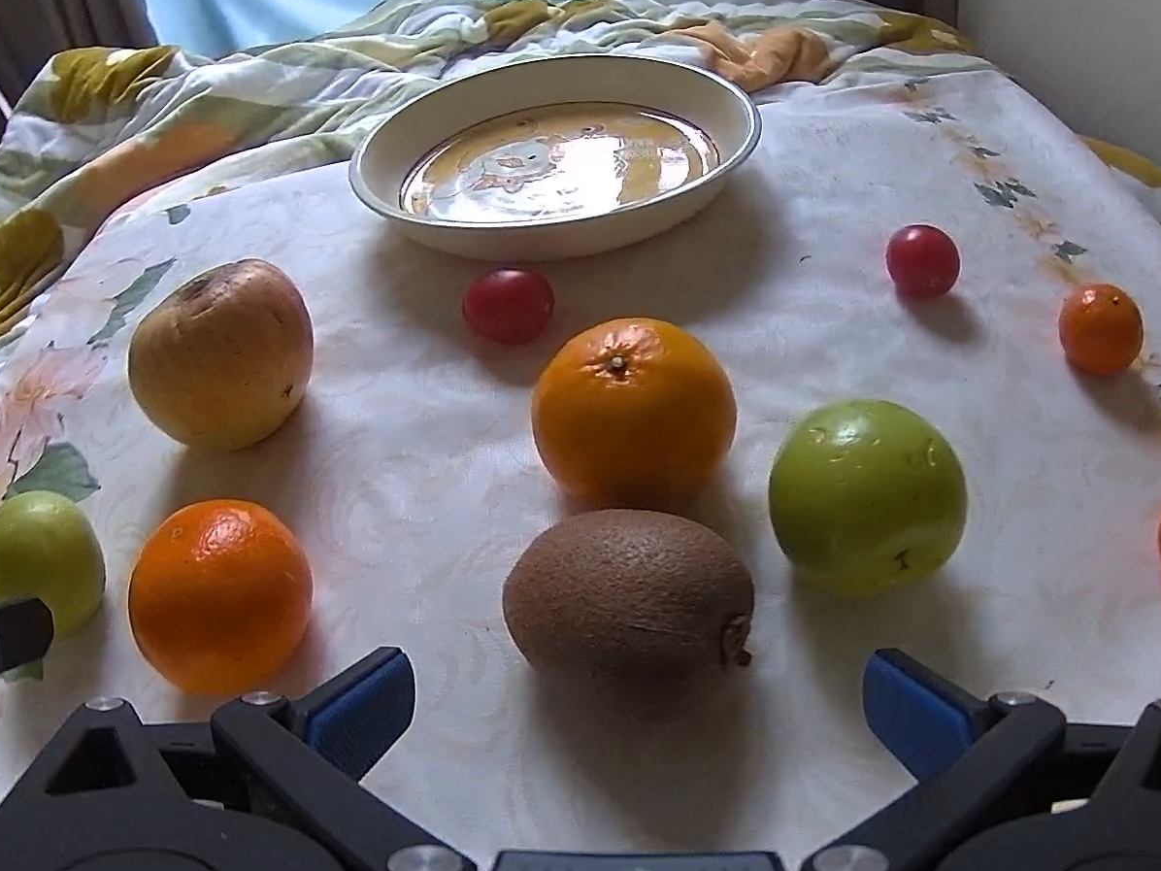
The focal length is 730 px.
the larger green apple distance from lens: 164 mm
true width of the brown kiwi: 59 mm
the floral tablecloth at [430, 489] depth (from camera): 224 mm
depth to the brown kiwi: 155 mm
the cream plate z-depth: 261 mm
